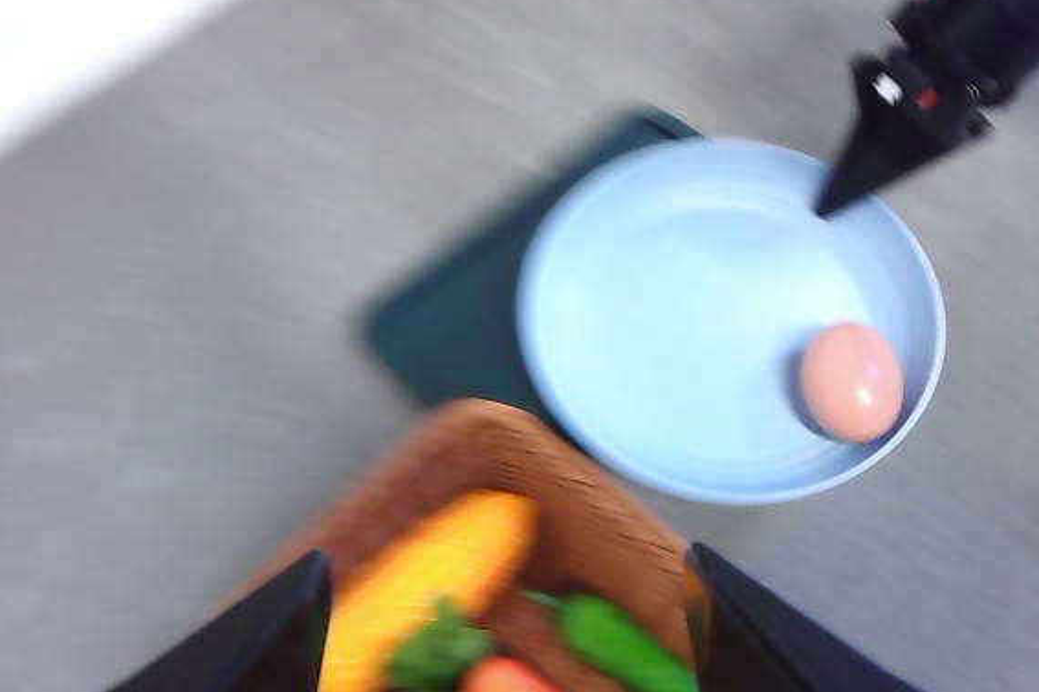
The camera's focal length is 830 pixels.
> Hey, could you tell me where the corn cob sits relative to the gripper camera? Give me x, y, z in meters, with the axes defined as x right, y down, z forward.
[-0.028, 0.089, 0.401]
> Compute the position of the egg relative to the camera in meters. Axis convention: x right, y down, z forward.
[0.167, 0.003, 0.424]
